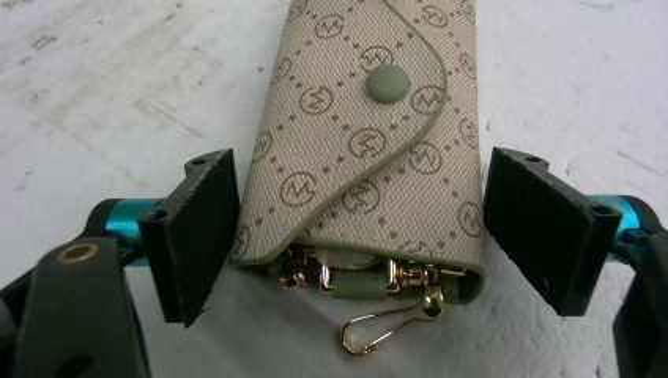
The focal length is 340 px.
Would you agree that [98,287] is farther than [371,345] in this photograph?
No

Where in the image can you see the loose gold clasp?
(386, 323)

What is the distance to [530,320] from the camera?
3.56 inches

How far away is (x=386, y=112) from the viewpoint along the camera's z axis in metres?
0.079

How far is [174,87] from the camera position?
11.8 cm

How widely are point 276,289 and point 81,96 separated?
95 millimetres

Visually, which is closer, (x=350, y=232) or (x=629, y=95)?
(x=350, y=232)

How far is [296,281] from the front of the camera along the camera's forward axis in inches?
3.17

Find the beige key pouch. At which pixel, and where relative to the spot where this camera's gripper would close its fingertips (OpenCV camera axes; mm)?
(371, 150), offset (-1, -15, -37)

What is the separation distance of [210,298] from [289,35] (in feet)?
0.250

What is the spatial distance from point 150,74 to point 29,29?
0.054 m

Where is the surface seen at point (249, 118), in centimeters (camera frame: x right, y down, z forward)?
(-2.8, -2.3, 11.3)

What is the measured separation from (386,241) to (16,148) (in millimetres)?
119

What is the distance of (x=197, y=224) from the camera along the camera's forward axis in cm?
7.1

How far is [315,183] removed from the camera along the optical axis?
7.3cm

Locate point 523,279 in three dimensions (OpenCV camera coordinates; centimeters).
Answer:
(5.3, 2.5, 9.5)

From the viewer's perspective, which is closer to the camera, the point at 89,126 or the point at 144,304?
the point at 144,304

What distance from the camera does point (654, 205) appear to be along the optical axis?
0.104 metres

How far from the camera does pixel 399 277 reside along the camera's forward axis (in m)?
0.080
